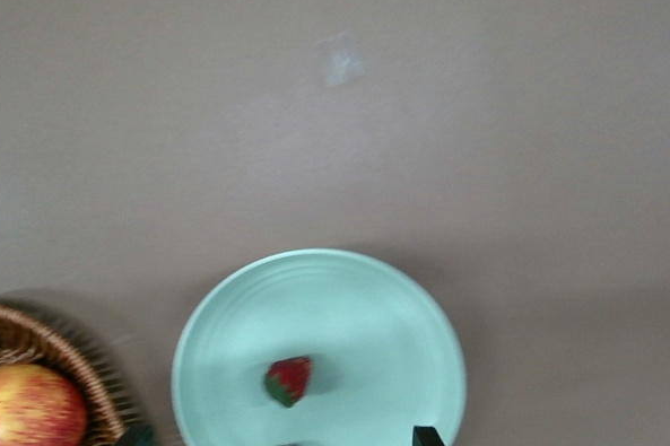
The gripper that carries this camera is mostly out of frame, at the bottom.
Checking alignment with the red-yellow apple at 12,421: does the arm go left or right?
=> left
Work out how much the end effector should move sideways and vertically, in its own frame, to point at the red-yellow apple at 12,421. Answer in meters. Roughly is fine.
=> left by 0.17 meters / down by 0.04 meters
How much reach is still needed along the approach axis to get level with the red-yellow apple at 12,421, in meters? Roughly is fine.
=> 0.09 meters
